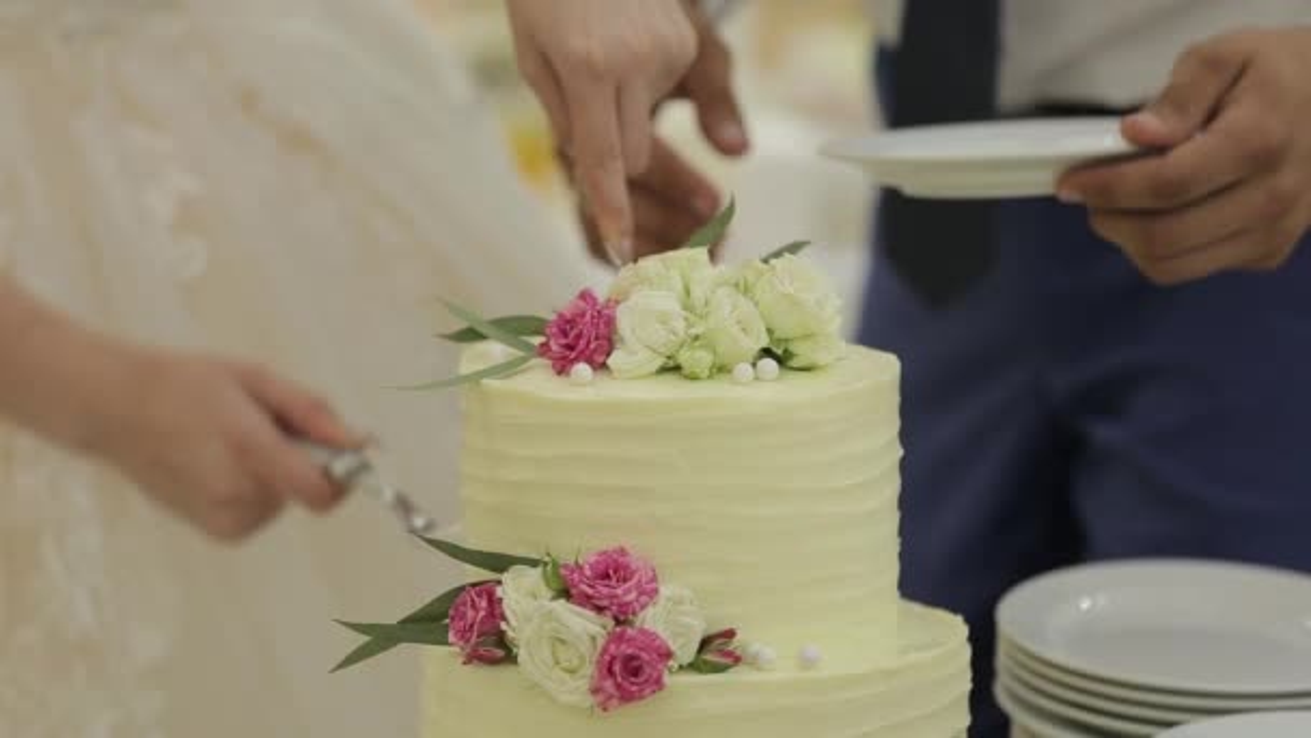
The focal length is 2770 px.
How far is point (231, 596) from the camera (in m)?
1.880
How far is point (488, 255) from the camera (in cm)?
209.8
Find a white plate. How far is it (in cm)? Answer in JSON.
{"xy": [982, 156], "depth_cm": 142.8}
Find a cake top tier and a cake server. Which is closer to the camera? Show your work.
Cake top tier: pixel (686, 391), depth ≈ 122.8 cm
Cake server: pixel (369, 484), depth ≈ 146.6 cm
Depths: 122.8 < 146.6
Answer: cake top tier
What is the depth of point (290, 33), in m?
2.164
